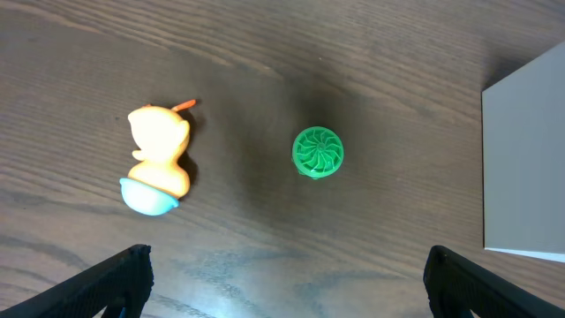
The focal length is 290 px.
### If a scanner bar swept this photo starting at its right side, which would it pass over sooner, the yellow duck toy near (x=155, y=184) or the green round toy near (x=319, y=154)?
the green round toy

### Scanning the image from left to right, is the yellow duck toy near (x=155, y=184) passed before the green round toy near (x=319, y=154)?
yes

